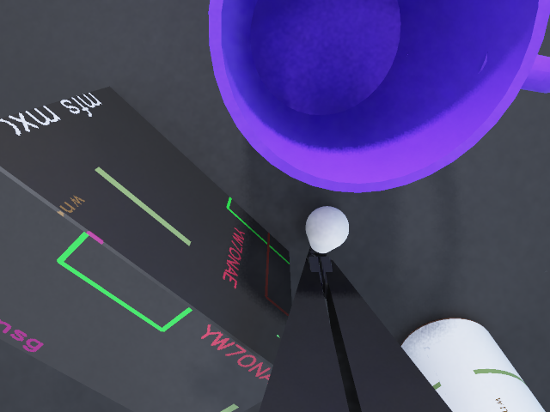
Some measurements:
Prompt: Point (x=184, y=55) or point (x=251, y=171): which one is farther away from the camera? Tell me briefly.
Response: My answer is point (x=251, y=171).

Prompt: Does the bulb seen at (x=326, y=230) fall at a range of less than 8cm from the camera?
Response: no

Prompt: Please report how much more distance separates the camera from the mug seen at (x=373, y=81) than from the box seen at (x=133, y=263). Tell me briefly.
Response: Something like 6.1cm.

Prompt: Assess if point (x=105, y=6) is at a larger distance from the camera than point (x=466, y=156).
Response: no

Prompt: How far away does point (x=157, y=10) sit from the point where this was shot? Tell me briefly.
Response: Roughly 16.4cm from the viewpoint.

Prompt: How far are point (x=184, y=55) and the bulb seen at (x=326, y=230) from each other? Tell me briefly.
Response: About 12.4cm, straight-line.

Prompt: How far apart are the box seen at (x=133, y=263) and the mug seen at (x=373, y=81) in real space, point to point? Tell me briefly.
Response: Roughly 14.7cm in a straight line.

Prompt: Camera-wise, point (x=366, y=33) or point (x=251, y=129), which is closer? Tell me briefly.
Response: point (x=251, y=129)

